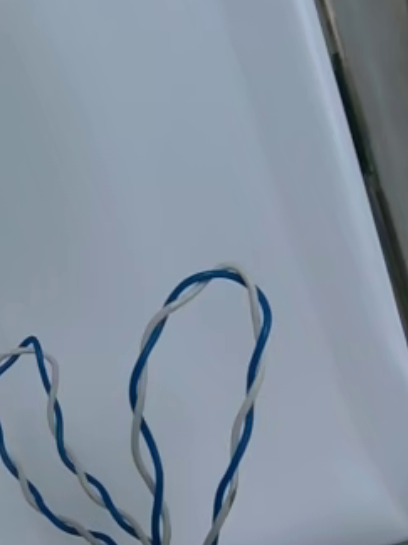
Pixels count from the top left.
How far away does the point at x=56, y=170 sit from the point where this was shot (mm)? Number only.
179

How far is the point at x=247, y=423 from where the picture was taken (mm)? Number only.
186

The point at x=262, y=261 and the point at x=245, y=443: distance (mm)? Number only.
51

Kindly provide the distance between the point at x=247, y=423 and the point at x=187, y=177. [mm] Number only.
70

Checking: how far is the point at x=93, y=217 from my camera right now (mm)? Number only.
180

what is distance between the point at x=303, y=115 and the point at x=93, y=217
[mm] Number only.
63

